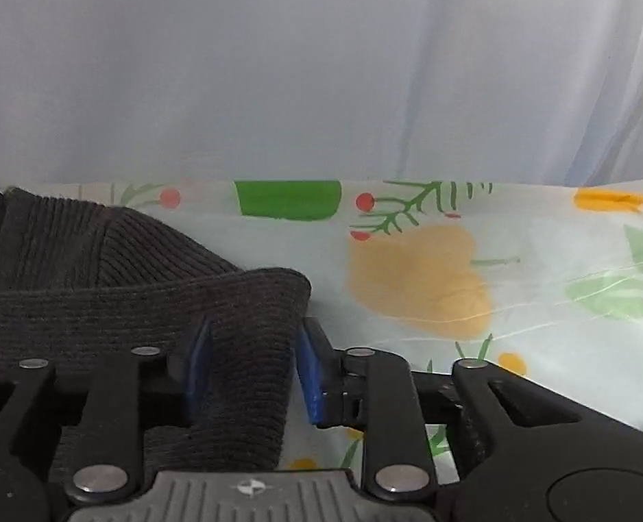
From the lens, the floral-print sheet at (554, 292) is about 0.23 m away.
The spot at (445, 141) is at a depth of 0.37 m.
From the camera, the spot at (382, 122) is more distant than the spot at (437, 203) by 0.07 m.
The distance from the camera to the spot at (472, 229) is 0.26 m.
